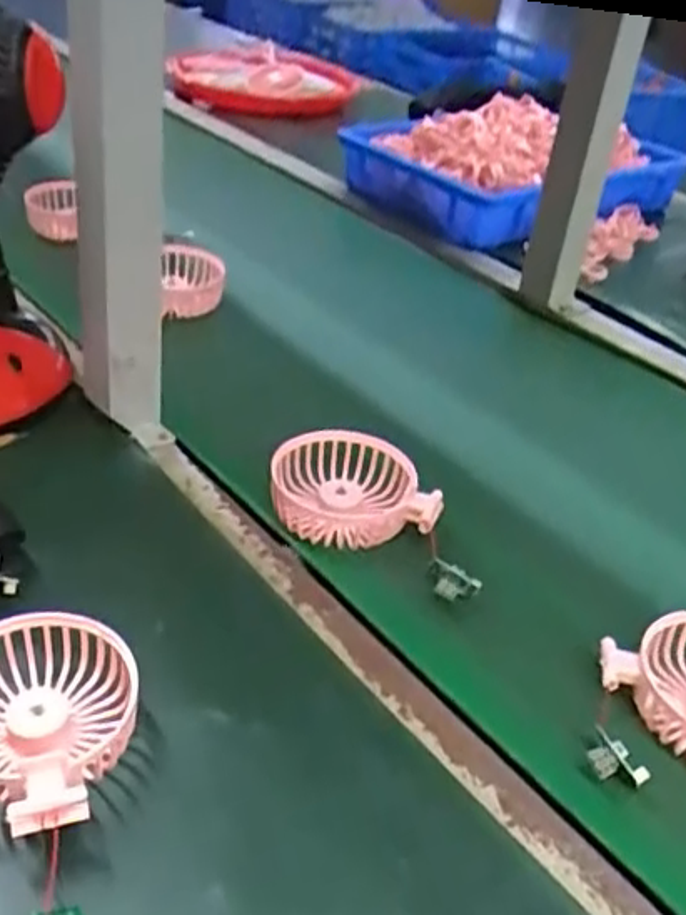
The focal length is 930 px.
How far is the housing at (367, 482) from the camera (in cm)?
57.7
